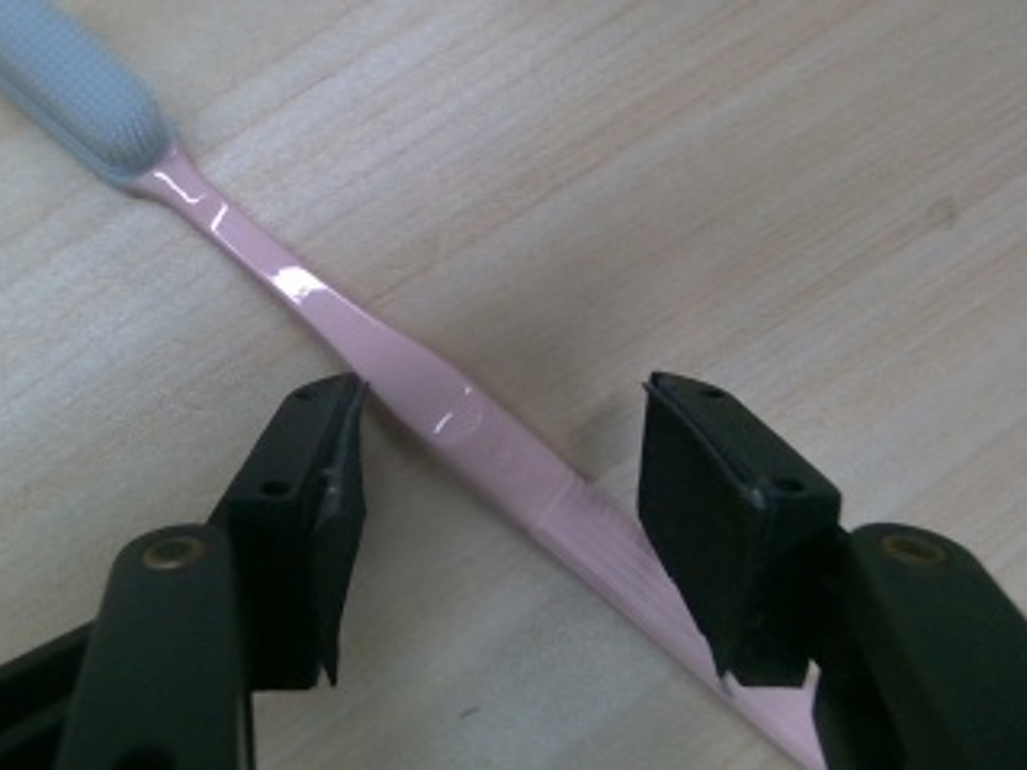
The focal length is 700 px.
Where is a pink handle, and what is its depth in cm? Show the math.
Position in the image: (486, 444)
Edge pixels: (471, 480), (520, 424)
Size in pixels = sqrt((520 - 471)^2 + (480 - 424)^2) = 74 px
Real size ≈ 1.2 cm
Depth = focal length * real size / size in pixels = 700 * 1.2 / 74 = 11.4 cm
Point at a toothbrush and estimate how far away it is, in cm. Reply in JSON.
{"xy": [46, 62], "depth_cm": 9.4}
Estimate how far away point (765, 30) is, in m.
0.115
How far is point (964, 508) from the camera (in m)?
0.131
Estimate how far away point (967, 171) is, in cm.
12.5
